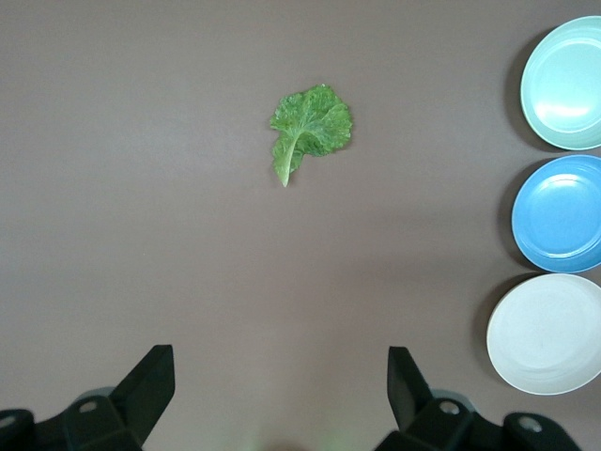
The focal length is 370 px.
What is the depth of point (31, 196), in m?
0.630
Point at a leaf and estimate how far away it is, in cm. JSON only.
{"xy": [312, 119], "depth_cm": 58.8}
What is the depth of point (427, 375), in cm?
67.1
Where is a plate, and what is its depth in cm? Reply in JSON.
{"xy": [543, 335], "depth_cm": 64.3}
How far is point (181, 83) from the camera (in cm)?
59.6
